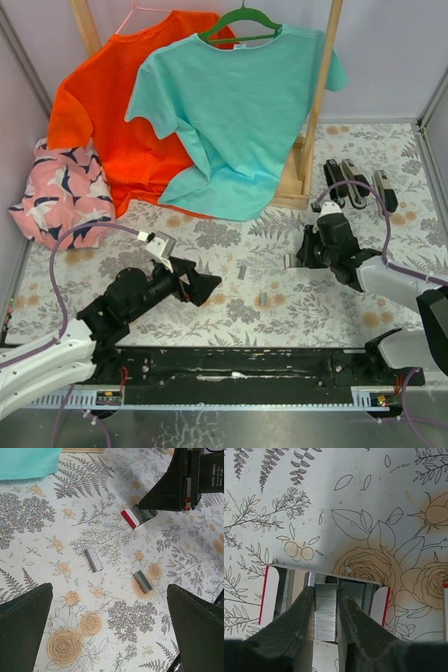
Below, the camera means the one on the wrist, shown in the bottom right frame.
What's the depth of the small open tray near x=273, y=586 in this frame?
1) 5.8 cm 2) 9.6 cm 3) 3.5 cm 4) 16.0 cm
4
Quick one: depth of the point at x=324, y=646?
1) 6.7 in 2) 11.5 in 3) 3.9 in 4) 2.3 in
1
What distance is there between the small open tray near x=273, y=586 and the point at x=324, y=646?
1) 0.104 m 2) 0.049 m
2
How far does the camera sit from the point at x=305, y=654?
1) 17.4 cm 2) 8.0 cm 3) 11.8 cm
2
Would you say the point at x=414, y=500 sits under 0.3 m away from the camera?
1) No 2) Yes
2
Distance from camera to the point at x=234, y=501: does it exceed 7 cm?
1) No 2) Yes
2
